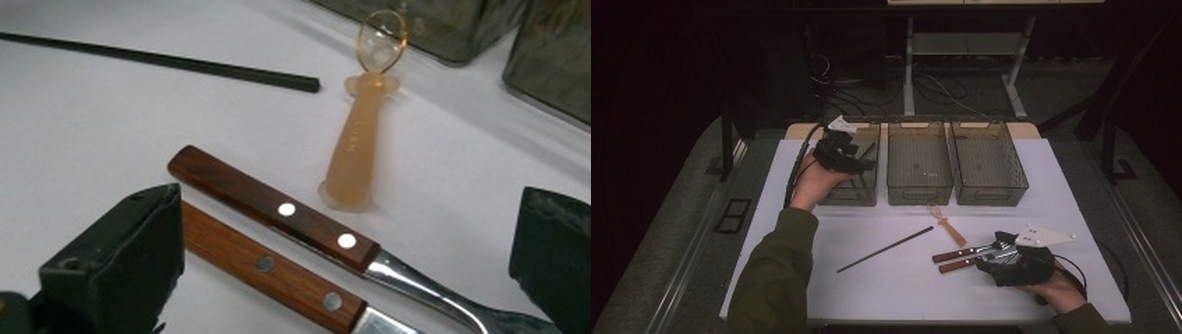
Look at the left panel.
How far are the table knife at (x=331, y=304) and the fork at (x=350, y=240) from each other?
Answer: ~25 millimeters
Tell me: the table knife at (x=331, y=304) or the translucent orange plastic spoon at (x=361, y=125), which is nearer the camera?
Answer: The table knife, it seems.
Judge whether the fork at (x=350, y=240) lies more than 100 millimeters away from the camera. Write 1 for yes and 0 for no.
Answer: 1
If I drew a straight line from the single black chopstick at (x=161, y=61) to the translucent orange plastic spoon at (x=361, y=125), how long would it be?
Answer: They're about 137 millimeters apart.
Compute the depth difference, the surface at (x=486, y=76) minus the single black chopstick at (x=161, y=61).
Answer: Something like -37 millimeters.
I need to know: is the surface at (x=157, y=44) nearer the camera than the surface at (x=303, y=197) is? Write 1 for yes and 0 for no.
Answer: 0
